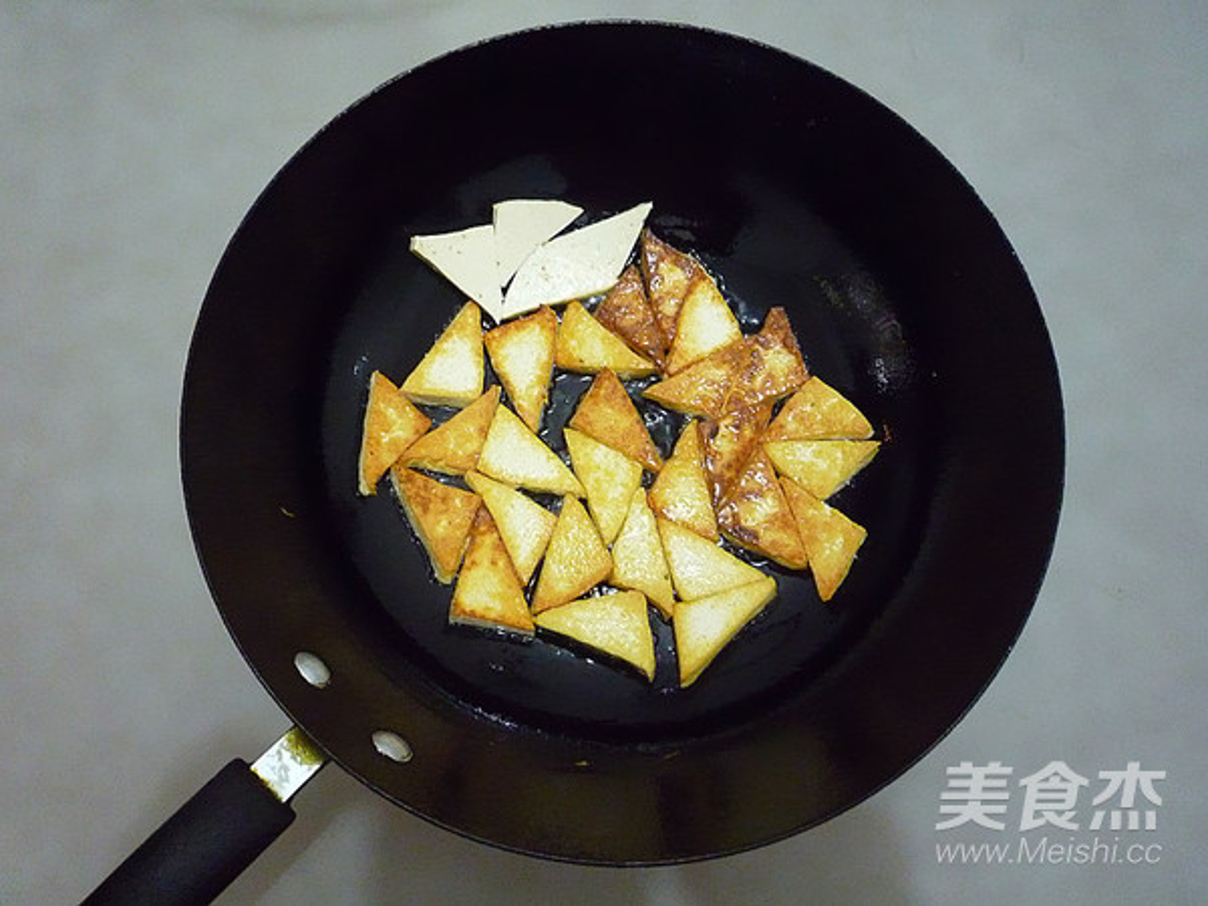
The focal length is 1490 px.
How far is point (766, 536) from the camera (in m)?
0.528
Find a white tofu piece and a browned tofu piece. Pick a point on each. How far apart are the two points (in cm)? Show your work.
White tofu piece: pixel (576, 262), depth ≈ 54.7 cm
Browned tofu piece: pixel (385, 431), depth ≈ 52.8 cm
Difference in the image plane ≈ 9.2 cm
Depth difference = 54.7 − 52.8 = 1.9 cm
Distance = √(difference in the image plane² + depth difference²) = √(9.2² + 1.9²) = 9.4 cm
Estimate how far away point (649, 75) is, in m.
0.532
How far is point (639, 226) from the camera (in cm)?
54.9
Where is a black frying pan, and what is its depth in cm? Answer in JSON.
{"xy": [770, 246], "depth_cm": 55.7}
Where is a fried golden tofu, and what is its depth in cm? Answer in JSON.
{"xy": [643, 556], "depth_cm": 52.9}
